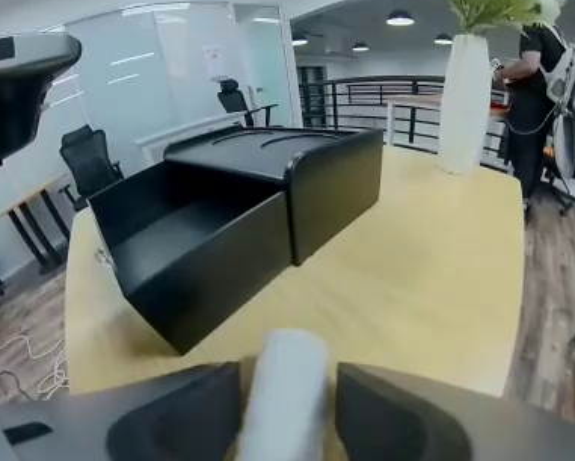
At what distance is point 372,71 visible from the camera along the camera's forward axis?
496.3 centimetres

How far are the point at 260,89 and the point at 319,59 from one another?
3182 mm

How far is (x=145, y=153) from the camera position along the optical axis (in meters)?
1.586

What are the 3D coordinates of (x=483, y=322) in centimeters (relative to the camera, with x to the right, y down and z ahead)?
(18.8, 8.4, 16.7)

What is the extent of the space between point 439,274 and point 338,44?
615.8 cm

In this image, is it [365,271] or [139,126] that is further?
[139,126]

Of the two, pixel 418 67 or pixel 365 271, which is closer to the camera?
pixel 365 271

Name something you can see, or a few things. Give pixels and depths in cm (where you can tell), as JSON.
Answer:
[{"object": "open black box", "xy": [198, 236]}, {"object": "yellow wooden tabletop", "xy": [436, 277], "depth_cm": 22.5}, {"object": "white cylindrical roll", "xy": [279, 449]}]

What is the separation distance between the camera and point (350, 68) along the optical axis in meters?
5.221

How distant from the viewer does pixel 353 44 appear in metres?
4.406

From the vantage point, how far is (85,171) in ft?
6.152

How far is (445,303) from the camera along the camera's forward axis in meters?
0.195

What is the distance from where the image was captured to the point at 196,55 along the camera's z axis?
8.179ft

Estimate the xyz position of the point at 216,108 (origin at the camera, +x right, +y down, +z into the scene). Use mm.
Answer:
(-965, -1690, 2916)

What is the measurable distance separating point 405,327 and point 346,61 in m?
6.803

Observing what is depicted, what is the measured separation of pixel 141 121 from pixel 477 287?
323.4 cm

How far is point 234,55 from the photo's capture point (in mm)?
2795

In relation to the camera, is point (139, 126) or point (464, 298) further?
point (139, 126)
